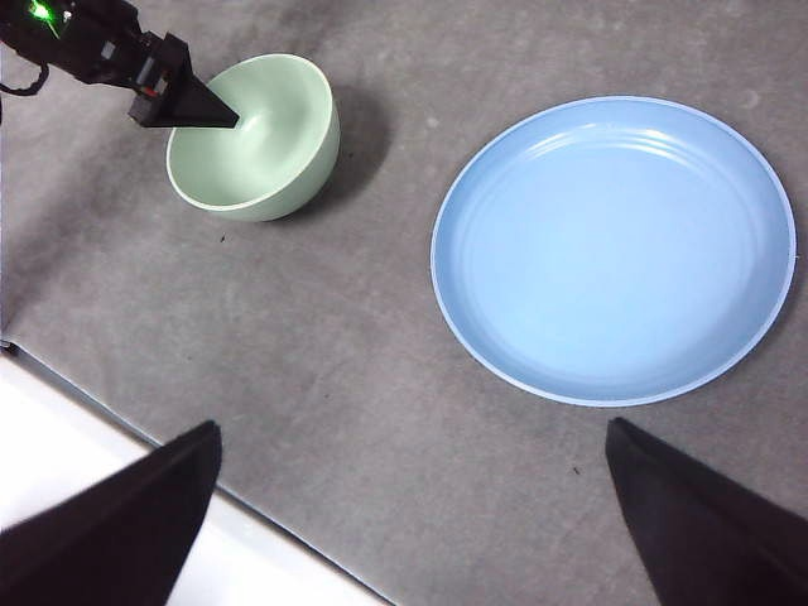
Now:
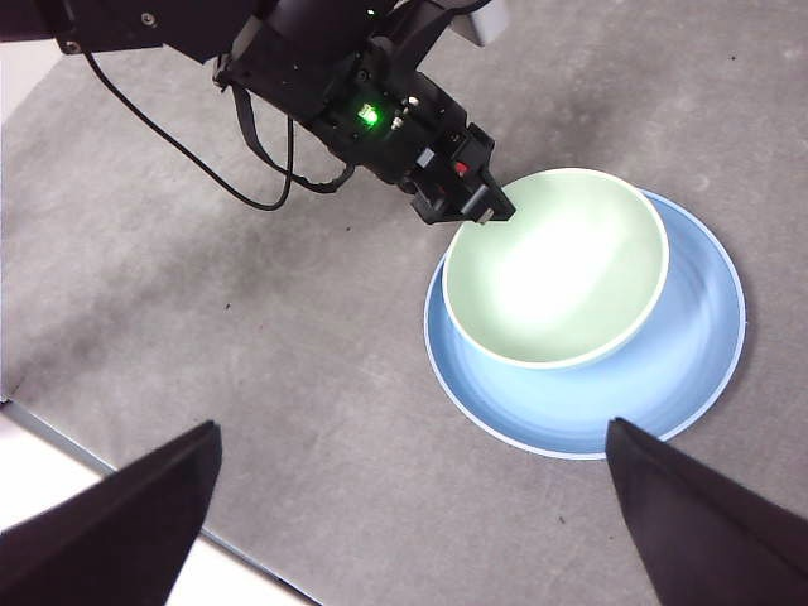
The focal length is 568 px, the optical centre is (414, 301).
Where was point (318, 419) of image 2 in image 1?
[317, 360]
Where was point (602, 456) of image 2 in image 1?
[624, 403]
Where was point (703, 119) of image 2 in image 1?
[755, 26]
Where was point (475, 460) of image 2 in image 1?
[483, 405]
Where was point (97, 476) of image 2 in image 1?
[90, 414]
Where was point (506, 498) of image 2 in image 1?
[516, 445]
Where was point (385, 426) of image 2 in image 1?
[388, 367]
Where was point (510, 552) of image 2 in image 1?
[519, 502]
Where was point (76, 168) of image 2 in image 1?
[65, 92]
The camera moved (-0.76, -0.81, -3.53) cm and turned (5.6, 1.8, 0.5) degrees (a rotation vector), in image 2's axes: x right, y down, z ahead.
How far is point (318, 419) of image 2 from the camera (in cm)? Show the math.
In image 1: (317, 360)
Lens distortion: small
With the camera's turn undone = (317, 360) rotated by (-5.6, -1.8, -0.5) degrees = (298, 418)
Parallax in x = 298 − 318 = -20 px
Pixels from centre = 298 − 414 = -116 px
Depth = (focal length × move right − pixels from centre × move ahead) / parallax = (568 × (-0.76) − (-116) × (-3.53)) / (-20) = (-431.68 − 409.48) / (-20) = -841.16 / (-20) = 42.1 cm
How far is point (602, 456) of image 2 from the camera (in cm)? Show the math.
In image 1: (624, 403)
Lens distortion: small
With the camera's turn undone = (624, 403) rotated by (-5.6, -1.8, -0.5) degrees = (610, 458)
Parallax in x = 610 − 602 = 8 px, too small to triangulate
Depth by eye ≈ 33.3 cm
